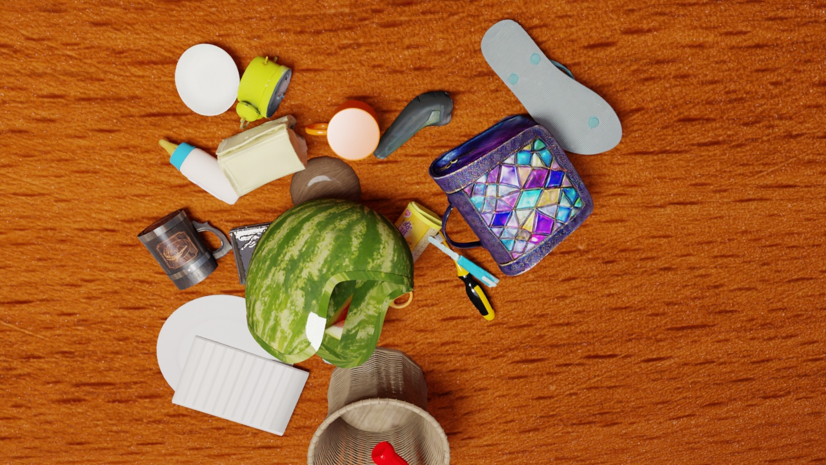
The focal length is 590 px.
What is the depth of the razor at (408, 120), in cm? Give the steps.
Opposite edges: (373, 152), (452, 108)
Real size across the view ~ 14.3 cm
Size in the image = sqrt((452 - 373)**2 + (152 - 108)**2) = 90 px
Distance from the camera = focal length * real size / size in the image = 590 * 14.3 / 90 = 93.7 cm
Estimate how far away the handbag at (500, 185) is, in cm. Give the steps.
Opposite edges: (446, 238), (571, 162)
Real size across the view ~ 23.2 cm
Size in the image = sqrt((571 - 446)**2 + (238 - 162)**2) = 146 px
Distance from the camera = focal length * real size / size in the image = 590 * 23.2 / 146 = 93.8 cm
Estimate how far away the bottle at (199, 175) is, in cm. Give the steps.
Opposite edges: (159, 143), (239, 197)
Real size across the view ~ 15.2 cm
Size in the image = sqrt((239 - 159)**2 + (197 - 143)**2) = 97 px
Distance from the camera = focal length * real size / size in the image = 590 * 15.2 / 97 = 92.5 cm
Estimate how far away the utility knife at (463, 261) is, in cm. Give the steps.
Opposite edges: (429, 236), (496, 285)
Real size across the view ~ 14.1 cm
Size in the image = sqrt((496 - 429)**2 + (285 - 236)**2) = 83 px
Distance from the camera = focal length * real size / size in the image = 590 * 14.1 / 83 = 100.2 cm
